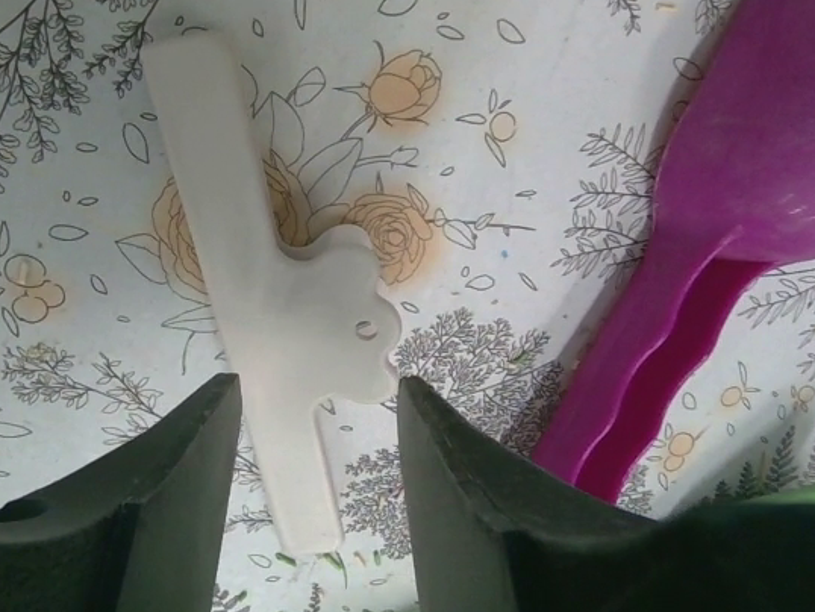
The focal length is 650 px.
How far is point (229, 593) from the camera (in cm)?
21.0
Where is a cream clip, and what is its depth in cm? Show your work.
Pixel: (267, 284)
Opposite edges: (211, 305), (375, 257)
Span in the image = √((375 − 211)² + (305 − 257)²) = 171 px
Real span ≈ 4.3 cm
Depth = focal length × real span ÷ span in the image = 650 × 4.3 ÷ 171 = 16.3 cm
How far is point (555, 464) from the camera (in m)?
0.19
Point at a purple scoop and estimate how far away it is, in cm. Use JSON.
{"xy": [774, 193], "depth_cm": 15.8}
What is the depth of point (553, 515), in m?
0.07
